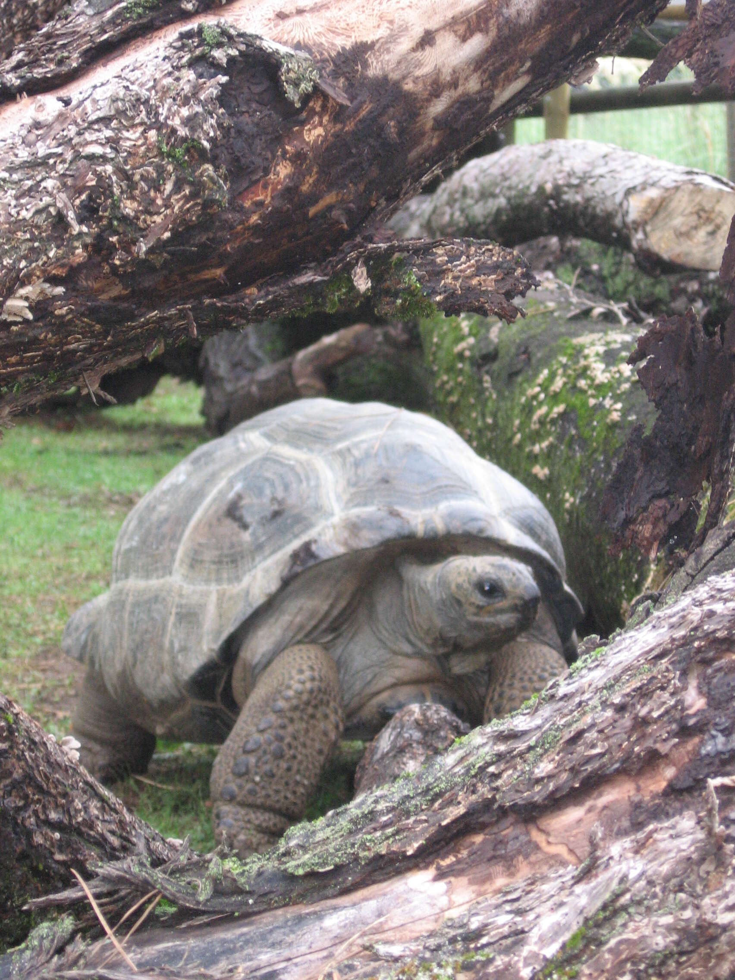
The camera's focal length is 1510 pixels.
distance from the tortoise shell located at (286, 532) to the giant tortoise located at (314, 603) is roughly 12 cm
